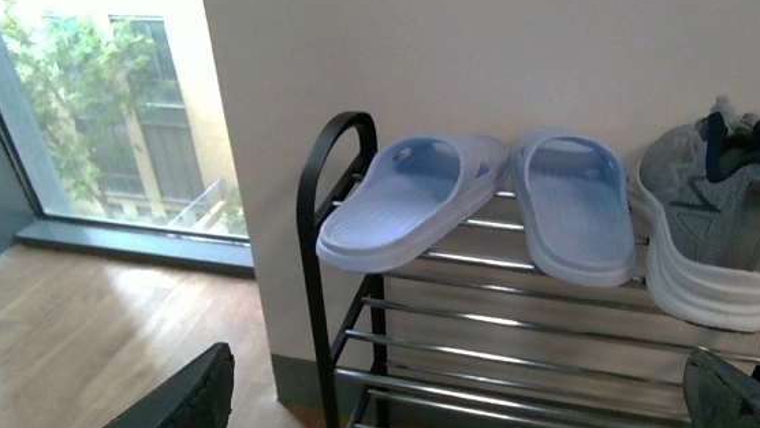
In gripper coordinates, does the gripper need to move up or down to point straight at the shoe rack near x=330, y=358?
You'd move down.
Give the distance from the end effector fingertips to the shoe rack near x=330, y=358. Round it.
I estimate 43 centimetres.
